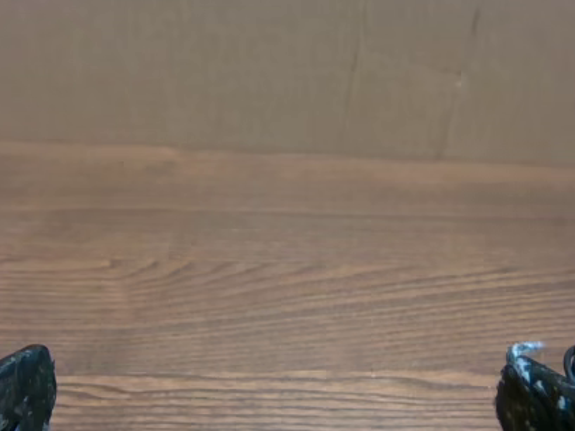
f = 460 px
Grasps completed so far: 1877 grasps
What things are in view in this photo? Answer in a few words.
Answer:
Wooden surface, plain tan-grey panel, two dark gripper fingertips
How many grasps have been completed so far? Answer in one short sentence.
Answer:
1877 grasps have been completed so far.
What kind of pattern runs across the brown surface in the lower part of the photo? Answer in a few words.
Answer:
Wavy wood grain
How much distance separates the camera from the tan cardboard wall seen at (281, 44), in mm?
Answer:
562
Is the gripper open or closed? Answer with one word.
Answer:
Open
